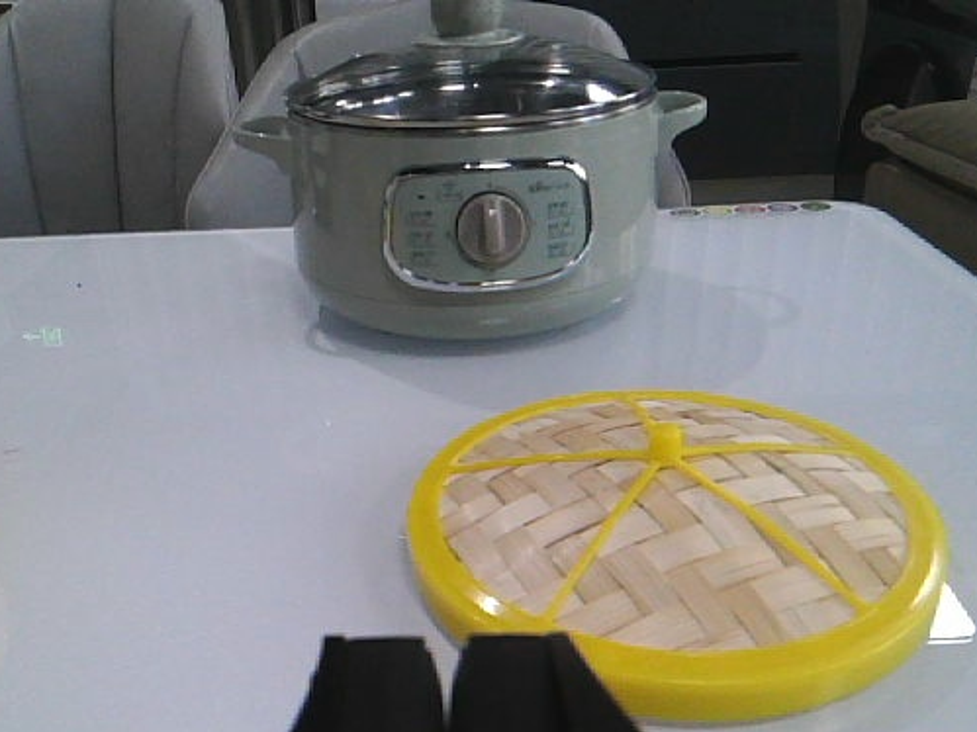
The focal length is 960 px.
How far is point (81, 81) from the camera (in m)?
1.435
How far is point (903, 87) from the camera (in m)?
1.884
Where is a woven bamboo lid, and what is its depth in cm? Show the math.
Pixel: (678, 549)
Endpoints: (414, 555), (946, 555)
Apparent size = 946 − 414 = 532 px
Actual size ≈ 20.5 cm
Distance from the camera = focal length × actual size / apparent size = 960 × 20.5 / 532 = 37.0 cm
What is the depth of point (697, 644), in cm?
33.4
